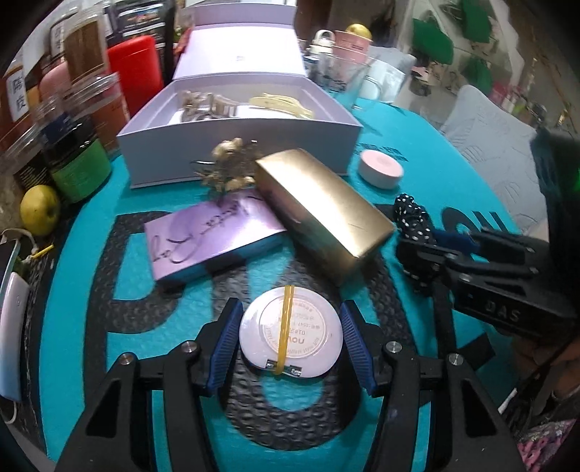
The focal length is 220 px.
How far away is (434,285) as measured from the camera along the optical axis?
152 millimetres

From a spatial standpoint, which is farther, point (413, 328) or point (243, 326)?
point (413, 328)

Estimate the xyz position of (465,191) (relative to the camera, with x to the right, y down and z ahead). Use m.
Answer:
(0.278, -0.086, 0.261)

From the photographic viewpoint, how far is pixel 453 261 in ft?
0.33

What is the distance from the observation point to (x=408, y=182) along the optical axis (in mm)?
236

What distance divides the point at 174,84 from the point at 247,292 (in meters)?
0.35

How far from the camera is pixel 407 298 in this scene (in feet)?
0.47

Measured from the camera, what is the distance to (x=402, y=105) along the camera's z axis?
1648 millimetres

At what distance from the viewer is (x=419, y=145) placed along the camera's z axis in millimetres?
323

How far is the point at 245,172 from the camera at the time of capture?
6.19 inches

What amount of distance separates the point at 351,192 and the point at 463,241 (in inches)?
4.07

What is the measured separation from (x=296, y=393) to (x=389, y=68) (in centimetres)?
61.7

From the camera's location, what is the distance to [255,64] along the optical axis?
27.9 cm

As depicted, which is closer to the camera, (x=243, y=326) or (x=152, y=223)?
(x=243, y=326)

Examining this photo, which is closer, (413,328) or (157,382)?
(157,382)

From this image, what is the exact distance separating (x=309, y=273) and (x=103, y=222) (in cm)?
18.4

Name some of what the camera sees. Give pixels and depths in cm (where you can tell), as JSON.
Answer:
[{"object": "round white compact", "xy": [294, 326], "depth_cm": 10.7}, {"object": "hair tie", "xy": [417, 218]}, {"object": "teal mat", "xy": [421, 343], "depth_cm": 12.2}]

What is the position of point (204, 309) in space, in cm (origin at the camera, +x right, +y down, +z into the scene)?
(-5.0, 3.7, 12.1)
